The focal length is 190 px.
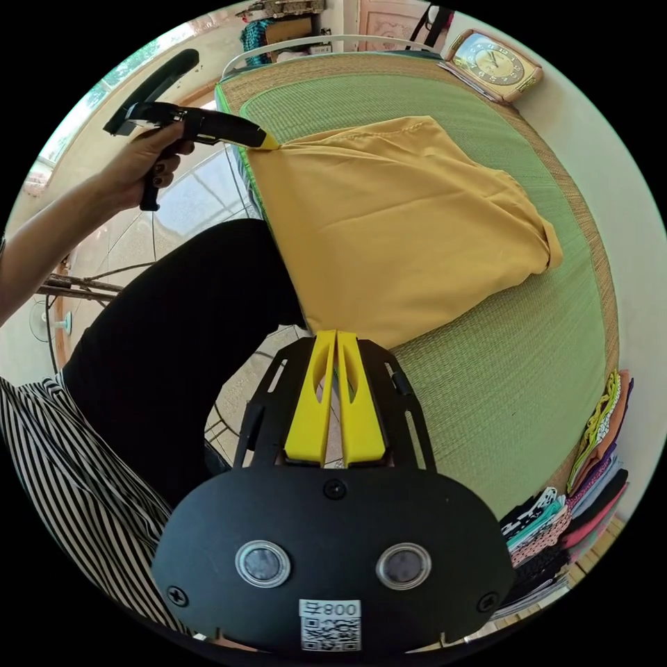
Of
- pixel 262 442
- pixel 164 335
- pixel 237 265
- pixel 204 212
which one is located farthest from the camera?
pixel 204 212

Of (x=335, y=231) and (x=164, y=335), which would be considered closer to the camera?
(x=164, y=335)

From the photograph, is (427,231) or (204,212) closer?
(427,231)

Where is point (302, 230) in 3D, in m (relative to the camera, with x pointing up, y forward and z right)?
(0.120, 0.195, -0.037)

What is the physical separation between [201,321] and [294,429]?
0.525ft

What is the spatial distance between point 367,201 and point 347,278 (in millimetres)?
101

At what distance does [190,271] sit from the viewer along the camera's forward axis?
16.1 centimetres

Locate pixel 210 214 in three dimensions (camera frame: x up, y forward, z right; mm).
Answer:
(716, 849, -723)

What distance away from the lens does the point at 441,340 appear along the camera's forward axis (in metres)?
0.232

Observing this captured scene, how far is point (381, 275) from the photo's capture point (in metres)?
0.196

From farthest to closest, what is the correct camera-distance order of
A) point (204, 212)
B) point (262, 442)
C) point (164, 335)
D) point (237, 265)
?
point (204, 212)
point (237, 265)
point (164, 335)
point (262, 442)

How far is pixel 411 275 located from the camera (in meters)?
0.195

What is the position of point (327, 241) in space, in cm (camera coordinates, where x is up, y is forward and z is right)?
(10.4, 19.4, -0.9)

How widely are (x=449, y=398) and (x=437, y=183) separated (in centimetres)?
29.7

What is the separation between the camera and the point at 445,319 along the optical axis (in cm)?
19.6

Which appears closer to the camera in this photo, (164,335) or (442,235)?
(164,335)

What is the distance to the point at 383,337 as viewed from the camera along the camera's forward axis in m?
0.198

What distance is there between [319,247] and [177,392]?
207 millimetres

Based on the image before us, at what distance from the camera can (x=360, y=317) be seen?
7.78 inches

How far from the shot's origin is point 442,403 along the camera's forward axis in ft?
0.775

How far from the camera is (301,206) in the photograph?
0.193m

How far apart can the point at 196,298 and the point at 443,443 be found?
1.202 feet

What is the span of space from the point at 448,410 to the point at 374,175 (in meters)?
0.328
